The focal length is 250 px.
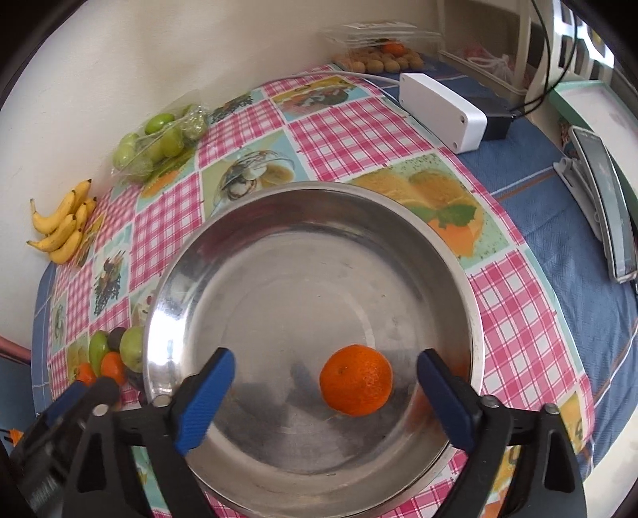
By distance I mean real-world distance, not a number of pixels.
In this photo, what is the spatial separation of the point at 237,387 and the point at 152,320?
0.088 metres

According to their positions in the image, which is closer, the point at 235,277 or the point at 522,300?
the point at 522,300

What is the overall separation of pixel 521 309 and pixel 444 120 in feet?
0.618

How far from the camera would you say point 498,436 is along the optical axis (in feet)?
0.151

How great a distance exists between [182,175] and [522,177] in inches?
16.05

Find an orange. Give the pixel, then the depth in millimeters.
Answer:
(356, 381), 115 millimeters

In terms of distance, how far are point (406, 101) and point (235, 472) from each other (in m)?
0.396

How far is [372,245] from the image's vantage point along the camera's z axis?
171 mm

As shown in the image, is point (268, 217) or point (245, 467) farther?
point (268, 217)

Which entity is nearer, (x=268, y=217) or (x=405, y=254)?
(x=405, y=254)

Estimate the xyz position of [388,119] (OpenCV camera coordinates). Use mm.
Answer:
(74, -184, 229)

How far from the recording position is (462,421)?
2.43 inches

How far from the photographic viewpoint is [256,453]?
14.0 cm

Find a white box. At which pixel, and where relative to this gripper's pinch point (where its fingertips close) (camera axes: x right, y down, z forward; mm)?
(443, 108), offset (116, -205, 45)

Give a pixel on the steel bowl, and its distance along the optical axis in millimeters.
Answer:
[459,271], 125 millimeters

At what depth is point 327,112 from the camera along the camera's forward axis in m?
0.251

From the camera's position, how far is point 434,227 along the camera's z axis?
0.173m

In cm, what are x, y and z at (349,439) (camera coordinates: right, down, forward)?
(1.7, 10.2, 13.4)

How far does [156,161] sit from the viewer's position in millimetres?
291

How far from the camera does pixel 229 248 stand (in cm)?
19.2
